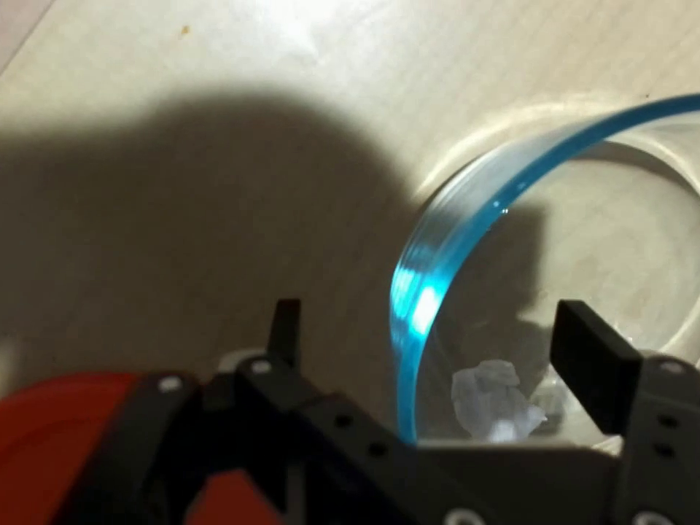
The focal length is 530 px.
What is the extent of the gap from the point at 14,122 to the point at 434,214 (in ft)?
0.495

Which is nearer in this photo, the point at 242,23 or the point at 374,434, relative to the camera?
the point at 374,434

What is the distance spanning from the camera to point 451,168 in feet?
0.658

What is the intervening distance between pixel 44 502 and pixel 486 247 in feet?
0.661

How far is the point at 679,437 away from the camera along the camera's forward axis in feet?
0.300

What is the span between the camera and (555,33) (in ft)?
0.631

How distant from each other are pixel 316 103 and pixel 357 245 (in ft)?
0.177

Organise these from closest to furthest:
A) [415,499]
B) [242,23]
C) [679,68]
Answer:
[415,499], [242,23], [679,68]

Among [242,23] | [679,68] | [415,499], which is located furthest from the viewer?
[679,68]

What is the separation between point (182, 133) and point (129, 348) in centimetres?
8.5

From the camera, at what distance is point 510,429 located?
0.219 meters

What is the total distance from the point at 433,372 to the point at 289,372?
0.116 meters

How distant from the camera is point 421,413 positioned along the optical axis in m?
0.221

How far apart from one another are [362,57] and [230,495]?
174 mm

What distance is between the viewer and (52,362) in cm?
20.2

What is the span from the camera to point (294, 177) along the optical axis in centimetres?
19.5

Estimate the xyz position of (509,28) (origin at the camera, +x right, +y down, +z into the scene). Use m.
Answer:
(0.055, -0.082, 0.190)

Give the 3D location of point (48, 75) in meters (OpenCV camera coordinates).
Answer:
(-0.102, -0.063, 0.177)

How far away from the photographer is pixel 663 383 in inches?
4.45

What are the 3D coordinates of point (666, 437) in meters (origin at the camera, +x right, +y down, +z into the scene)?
(0.052, 0.029, 0.091)

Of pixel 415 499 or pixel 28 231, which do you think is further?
pixel 28 231

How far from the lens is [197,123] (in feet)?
0.611

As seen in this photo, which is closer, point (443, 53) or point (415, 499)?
point (415, 499)
